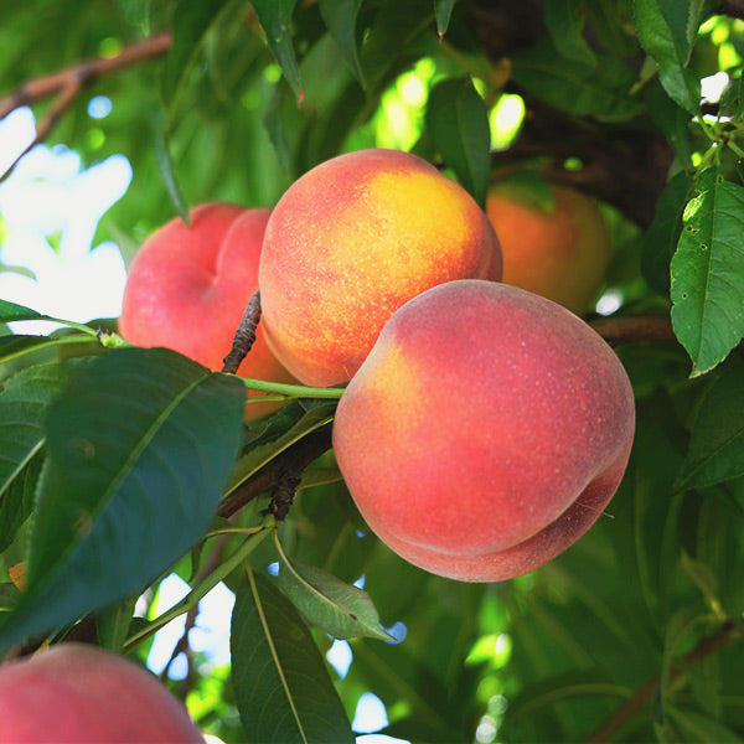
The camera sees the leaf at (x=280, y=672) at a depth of 0.365 meters.
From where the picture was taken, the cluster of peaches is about 0.337 meters away.
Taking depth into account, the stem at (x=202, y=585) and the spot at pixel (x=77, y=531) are 0.079 meters apart.
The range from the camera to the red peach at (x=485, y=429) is 0.324 meters.
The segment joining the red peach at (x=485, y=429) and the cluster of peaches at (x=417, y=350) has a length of 0.028 meters.
